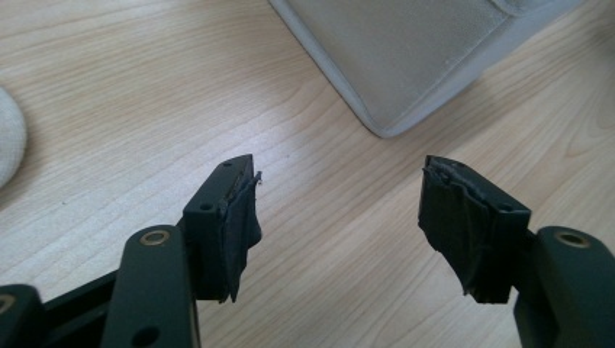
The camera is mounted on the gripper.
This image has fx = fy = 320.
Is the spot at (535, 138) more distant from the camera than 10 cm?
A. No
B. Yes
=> B
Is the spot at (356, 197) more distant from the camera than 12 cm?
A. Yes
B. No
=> A
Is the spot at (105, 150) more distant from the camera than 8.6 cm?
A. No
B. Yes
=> B
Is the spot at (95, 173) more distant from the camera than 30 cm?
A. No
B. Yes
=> A
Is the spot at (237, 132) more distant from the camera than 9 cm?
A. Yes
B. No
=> A
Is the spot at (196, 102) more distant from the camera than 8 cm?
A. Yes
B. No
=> A
